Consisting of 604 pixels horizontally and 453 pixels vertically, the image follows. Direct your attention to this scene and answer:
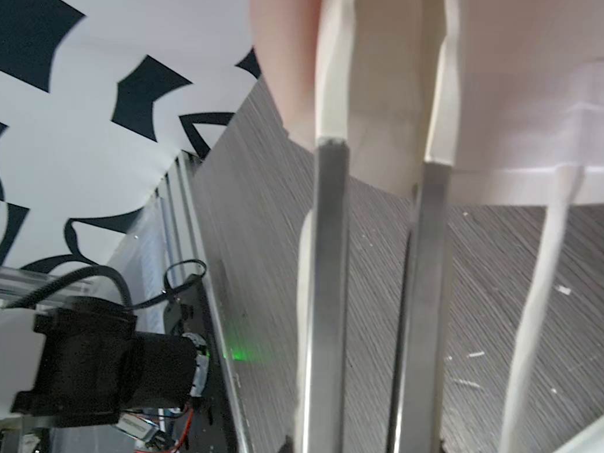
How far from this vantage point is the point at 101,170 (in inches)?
23.59

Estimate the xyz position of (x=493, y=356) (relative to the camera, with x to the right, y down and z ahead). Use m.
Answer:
(0.105, 0.067, 0.198)

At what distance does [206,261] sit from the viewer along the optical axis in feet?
1.539

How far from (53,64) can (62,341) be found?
0.333 meters

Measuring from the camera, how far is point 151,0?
0.484 metres

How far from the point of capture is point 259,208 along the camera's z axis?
1.369ft

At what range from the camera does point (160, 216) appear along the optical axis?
0.591 m

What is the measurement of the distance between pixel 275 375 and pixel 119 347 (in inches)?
4.92

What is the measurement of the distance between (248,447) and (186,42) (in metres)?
0.441

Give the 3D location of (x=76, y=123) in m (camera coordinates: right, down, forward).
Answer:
(-0.277, -0.120, 0.549)

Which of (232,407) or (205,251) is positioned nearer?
(232,407)

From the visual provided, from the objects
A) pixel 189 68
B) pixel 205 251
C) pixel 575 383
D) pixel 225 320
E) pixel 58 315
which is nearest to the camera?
pixel 575 383

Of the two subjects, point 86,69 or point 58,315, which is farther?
point 86,69

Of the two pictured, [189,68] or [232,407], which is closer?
[232,407]

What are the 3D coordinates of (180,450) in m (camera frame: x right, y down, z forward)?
(-0.109, 0.195, 0.378)

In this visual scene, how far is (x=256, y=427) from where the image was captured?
0.330 m

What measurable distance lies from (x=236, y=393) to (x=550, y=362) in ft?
0.888

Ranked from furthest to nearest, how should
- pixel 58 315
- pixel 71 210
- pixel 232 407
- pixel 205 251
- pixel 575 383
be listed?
pixel 71 210 > pixel 205 251 > pixel 232 407 > pixel 58 315 > pixel 575 383

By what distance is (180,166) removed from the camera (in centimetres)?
61.0

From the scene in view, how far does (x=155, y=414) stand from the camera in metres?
0.387

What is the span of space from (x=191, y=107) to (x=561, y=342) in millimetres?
530

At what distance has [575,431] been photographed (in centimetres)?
16.0

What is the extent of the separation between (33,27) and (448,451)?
55.0cm
